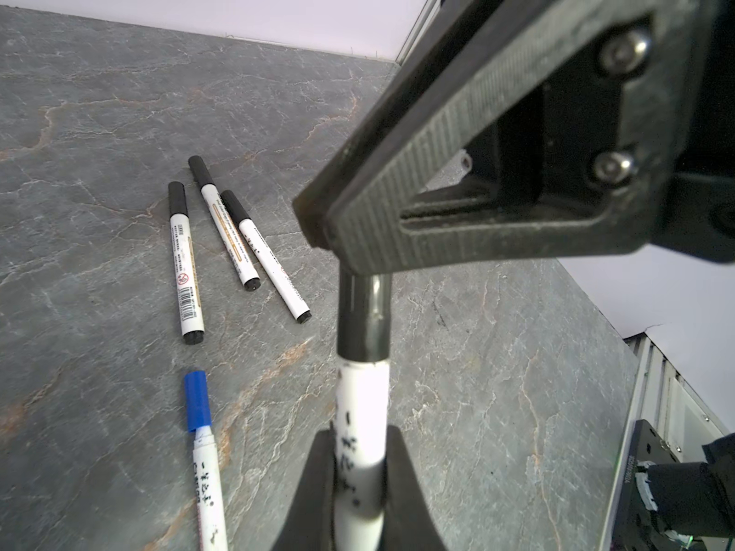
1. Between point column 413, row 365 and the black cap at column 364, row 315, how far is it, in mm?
255 millimetres.
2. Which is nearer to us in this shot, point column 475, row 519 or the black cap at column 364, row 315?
The black cap at column 364, row 315.
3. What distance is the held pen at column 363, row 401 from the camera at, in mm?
70 millimetres.
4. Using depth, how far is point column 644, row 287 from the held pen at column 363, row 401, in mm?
712 millimetres.
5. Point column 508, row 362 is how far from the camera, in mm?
380 millimetres.
